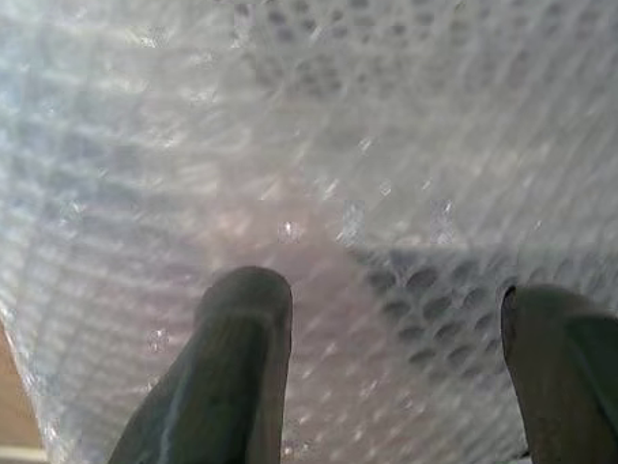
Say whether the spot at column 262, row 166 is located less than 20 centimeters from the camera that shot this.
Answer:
yes
